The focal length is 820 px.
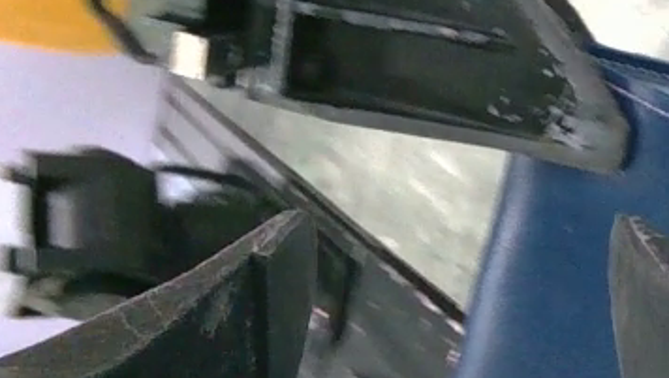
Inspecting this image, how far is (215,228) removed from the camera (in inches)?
19.41

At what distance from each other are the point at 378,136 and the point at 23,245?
0.582 feet

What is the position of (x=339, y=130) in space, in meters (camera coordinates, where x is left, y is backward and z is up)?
(-0.004, -0.474, 0.034)

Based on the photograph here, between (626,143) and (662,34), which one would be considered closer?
(626,143)

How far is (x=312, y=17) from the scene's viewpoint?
0.605 ft

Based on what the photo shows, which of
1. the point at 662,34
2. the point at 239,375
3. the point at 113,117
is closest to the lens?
the point at 239,375

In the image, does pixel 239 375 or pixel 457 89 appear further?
pixel 457 89

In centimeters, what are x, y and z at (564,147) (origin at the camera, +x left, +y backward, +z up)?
(-5.1, -17.5, 0.9)

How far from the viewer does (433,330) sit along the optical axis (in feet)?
1.23

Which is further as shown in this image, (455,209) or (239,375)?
(455,209)

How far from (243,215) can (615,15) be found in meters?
0.28

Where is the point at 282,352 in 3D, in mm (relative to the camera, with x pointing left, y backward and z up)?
(7, -133, -25)

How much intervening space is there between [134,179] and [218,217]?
0.05 m

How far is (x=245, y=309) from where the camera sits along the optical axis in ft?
0.38

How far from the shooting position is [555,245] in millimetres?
184

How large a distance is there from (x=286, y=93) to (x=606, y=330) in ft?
0.29

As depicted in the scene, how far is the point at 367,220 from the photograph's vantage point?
0.44 metres

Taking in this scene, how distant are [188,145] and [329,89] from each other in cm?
53.2

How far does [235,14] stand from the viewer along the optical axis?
0.620 ft

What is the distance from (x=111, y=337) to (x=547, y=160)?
0.11 metres

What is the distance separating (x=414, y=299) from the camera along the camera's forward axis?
390 millimetres

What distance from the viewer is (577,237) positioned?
181 millimetres

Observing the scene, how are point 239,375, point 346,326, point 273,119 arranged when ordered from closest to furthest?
1. point 239,375
2. point 346,326
3. point 273,119
